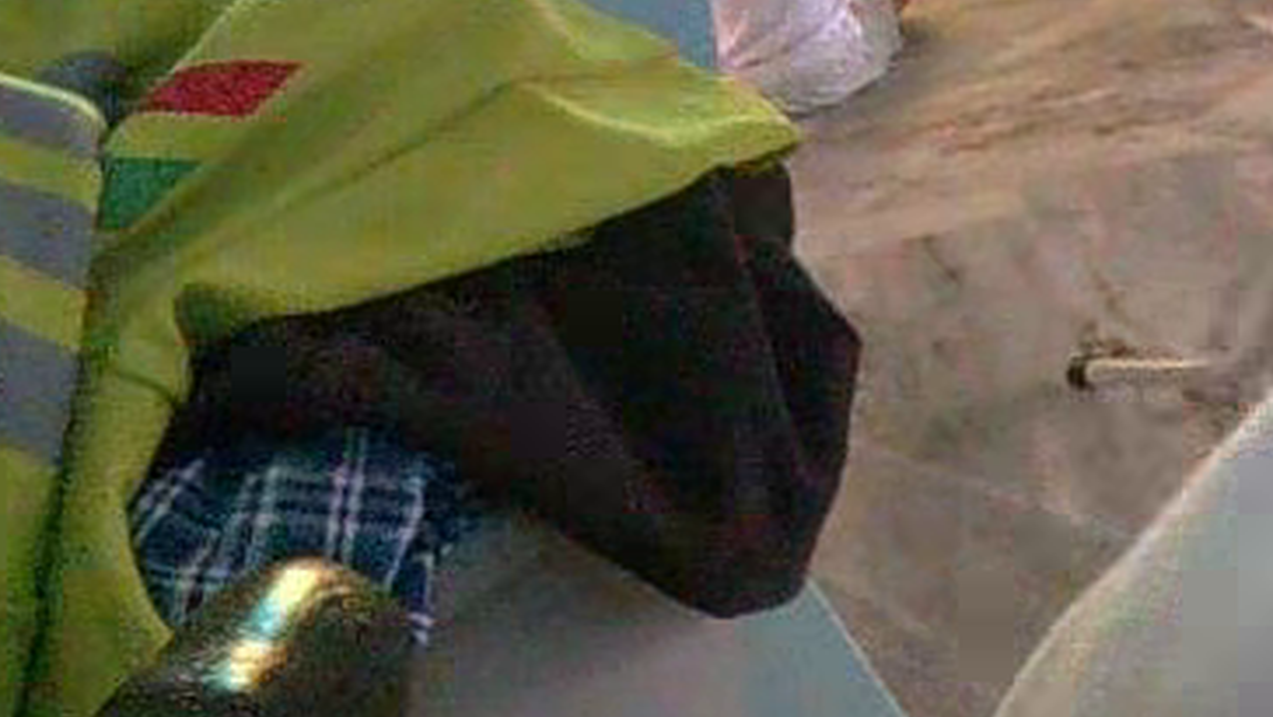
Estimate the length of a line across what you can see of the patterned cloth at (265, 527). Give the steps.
Real size ≈ 5.9 cm
Edge pixels: (130, 520), (458, 538)
Size in the image = √((458 − 130)² + (538 − 520)²) = 328 px
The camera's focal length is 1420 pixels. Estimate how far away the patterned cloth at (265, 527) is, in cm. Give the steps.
Distance from the camera = focal length × real size ÷ size in the image = 1420 × 5.9 ÷ 328 = 25.5 cm
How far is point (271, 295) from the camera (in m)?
0.265
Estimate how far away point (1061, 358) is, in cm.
129.0
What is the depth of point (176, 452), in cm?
26.6
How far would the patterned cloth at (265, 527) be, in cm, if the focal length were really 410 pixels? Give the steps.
Distance from the camera = focal length × real size ÷ size in the image = 410 × 5.9 ÷ 328 = 7.4 cm
